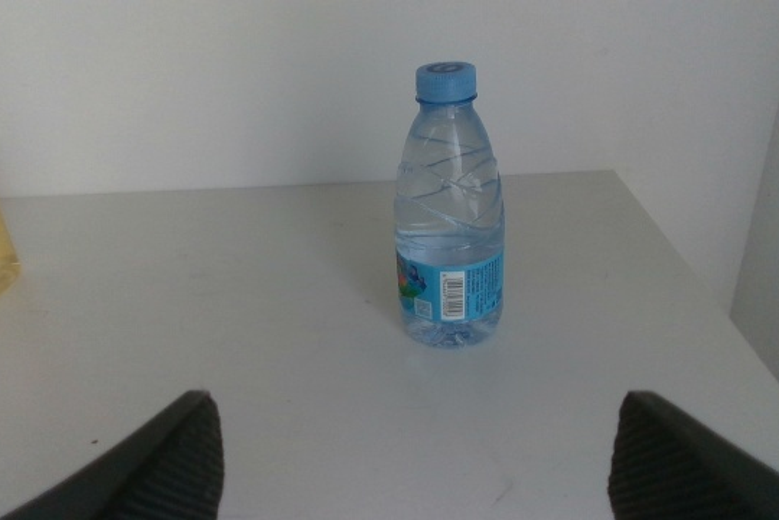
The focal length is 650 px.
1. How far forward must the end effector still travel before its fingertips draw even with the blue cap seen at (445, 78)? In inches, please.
9.2 in
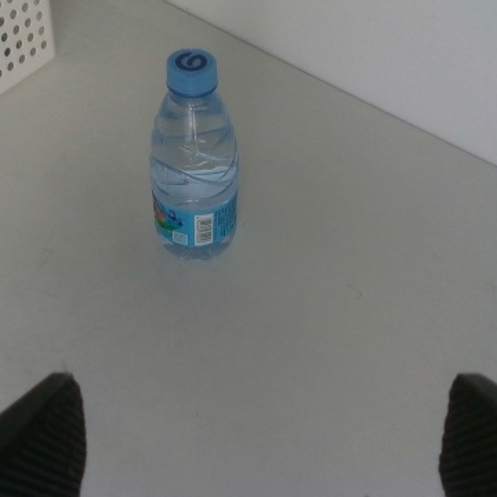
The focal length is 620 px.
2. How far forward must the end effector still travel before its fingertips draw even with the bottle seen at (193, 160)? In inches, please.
11.9 in
